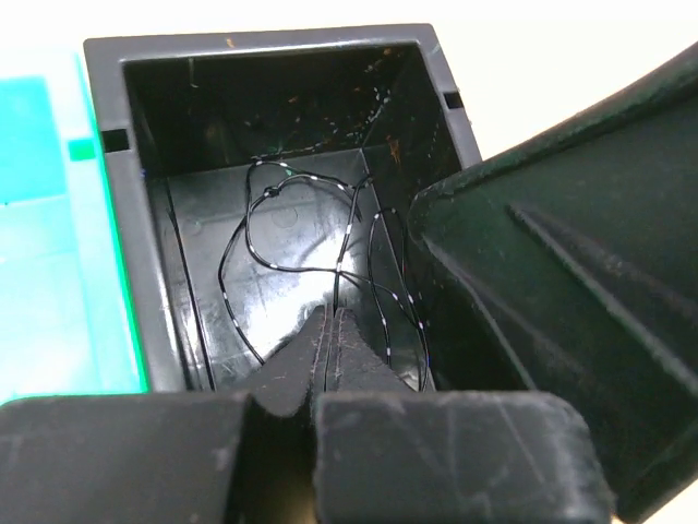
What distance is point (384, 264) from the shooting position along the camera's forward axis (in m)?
0.212

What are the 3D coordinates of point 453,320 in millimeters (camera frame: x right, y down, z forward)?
(42, 22, 176)

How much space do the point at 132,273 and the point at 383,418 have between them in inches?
3.90

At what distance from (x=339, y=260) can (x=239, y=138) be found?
0.071 m

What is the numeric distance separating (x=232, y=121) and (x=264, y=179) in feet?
0.135

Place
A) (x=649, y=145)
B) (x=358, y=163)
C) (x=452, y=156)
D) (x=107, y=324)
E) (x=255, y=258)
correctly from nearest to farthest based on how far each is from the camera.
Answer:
(x=649, y=145) < (x=107, y=324) < (x=452, y=156) < (x=255, y=258) < (x=358, y=163)

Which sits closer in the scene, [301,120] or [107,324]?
[107,324]

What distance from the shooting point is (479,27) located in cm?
26.9

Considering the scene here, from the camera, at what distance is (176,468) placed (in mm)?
30

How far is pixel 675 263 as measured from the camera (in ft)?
0.199

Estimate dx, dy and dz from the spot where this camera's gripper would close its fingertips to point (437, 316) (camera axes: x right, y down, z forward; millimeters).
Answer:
(43, 5, 38)

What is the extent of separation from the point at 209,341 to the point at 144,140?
8.6cm

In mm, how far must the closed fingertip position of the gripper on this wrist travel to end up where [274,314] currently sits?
52

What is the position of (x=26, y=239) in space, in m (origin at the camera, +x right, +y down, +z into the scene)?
(-0.139, -0.012, 0.180)

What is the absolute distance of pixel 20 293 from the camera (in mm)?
176

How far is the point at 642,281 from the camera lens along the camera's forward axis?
0.216ft

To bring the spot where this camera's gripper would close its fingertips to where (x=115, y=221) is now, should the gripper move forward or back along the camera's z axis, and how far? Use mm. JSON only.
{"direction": "back", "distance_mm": 35}

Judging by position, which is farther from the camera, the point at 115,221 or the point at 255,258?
the point at 255,258

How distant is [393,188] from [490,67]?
12.7 cm

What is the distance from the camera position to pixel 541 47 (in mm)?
278

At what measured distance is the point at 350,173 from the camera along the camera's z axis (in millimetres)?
220

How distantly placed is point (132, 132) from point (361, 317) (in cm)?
12.2

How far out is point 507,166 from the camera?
0.086 metres

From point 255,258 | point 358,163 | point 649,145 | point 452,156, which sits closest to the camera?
point 649,145

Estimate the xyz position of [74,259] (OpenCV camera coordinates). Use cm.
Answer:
(-12.1, -0.4, 18.4)

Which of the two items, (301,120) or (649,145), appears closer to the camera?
(649,145)

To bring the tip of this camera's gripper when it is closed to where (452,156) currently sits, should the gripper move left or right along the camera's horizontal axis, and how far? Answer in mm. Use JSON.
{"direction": "right", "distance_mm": 41}
